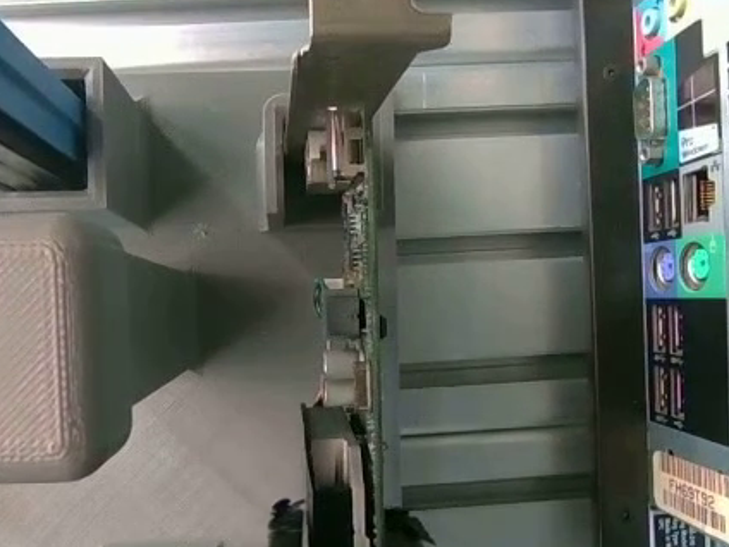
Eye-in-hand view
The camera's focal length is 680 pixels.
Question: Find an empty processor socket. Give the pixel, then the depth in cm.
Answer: I don't see an empty processor socket.

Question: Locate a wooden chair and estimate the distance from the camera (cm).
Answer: I can't tell, because I don't see any wooden chair.

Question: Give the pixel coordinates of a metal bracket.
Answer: (356, 43)

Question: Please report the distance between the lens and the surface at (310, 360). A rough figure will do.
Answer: 21 cm.

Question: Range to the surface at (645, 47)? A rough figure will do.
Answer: 20 cm.

